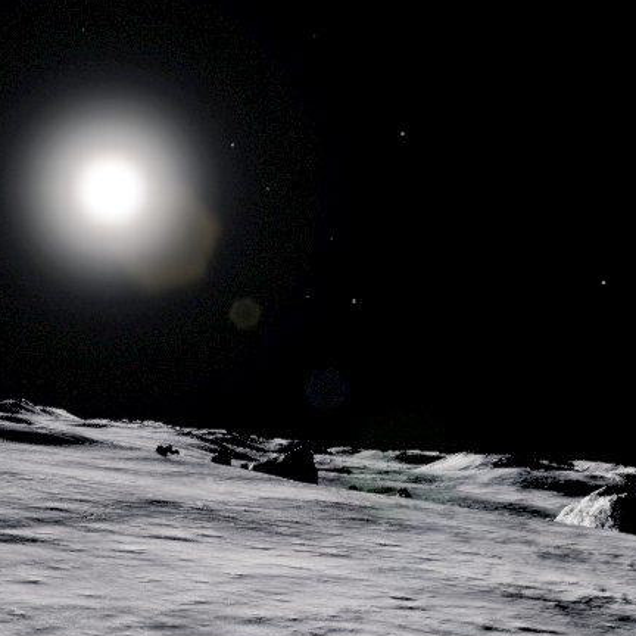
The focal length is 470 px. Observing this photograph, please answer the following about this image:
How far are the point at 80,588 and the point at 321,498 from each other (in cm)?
3660

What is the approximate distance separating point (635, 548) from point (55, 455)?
187ft

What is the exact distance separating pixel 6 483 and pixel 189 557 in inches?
719

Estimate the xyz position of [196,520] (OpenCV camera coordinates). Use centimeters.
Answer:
(-644, 1080, 2348)

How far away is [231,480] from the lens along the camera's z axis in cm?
5073

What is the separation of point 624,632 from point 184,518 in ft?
60.9

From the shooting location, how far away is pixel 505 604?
49.4 ft

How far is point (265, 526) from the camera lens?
24735 millimetres

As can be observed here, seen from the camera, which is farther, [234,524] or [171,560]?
[234,524]

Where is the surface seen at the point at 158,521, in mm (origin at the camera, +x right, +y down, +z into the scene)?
(-7825, 10084, 21616)

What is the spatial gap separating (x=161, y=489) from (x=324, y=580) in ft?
77.0

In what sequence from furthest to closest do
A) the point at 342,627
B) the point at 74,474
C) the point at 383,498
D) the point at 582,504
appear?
the point at 582,504, the point at 383,498, the point at 74,474, the point at 342,627

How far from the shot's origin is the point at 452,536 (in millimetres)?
31188

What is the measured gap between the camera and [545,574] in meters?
22.0

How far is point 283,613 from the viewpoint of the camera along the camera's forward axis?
10.9 metres

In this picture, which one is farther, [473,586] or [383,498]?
[383,498]

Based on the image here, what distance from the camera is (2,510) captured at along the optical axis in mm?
19134

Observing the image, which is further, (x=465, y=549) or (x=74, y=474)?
(x=74, y=474)

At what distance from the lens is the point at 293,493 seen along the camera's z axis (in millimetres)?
45471

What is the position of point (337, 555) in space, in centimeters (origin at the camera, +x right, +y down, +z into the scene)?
(76, 1031, 1953)

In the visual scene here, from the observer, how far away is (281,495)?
42.4 metres

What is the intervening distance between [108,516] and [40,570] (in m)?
10.4

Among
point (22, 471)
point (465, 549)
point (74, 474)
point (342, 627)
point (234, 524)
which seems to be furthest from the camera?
point (74, 474)
